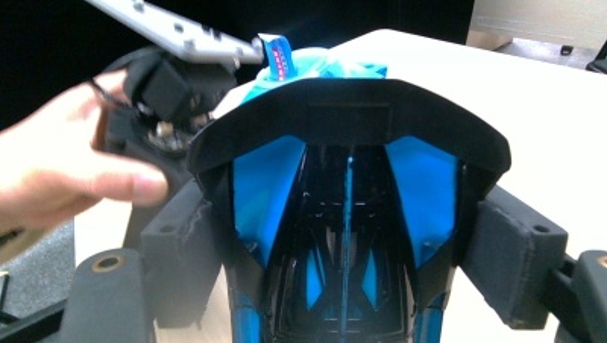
| camera-to-surface at 150,144 distance (cm) | 16.5 |
| range to the surface at 322,284 (cm) | 8.0 |
| depth at the surface at 228,69 (cm) | 17.9 |
| more distant: the surface at 563,41 or the surface at 530,299 | surface at 563,41 |
| the surface at 522,220 camera range (cm) | 6.8 |
| depth to the surface at 495,138 (cm) | 6.8 |
